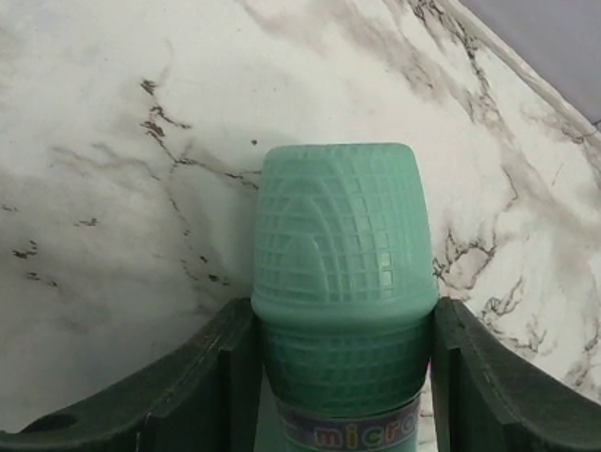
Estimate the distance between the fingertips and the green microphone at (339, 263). 43 mm.
